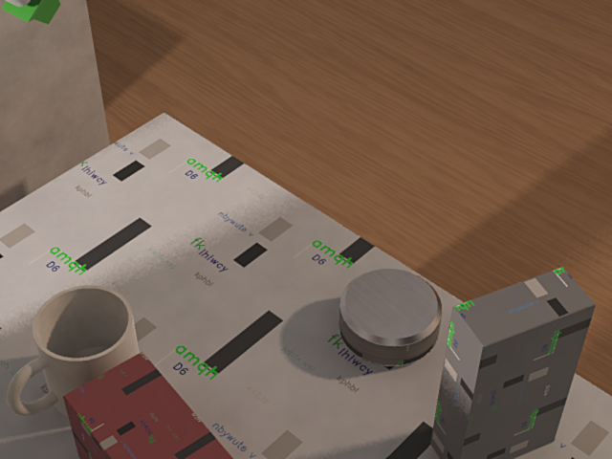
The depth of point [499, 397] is 72.0 cm.
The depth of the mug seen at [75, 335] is 84.7 cm.
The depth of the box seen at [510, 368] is 69.9 cm.
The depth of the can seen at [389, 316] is 85.0 cm.
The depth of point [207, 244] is 95.7 cm.
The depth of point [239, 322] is 89.0 cm.
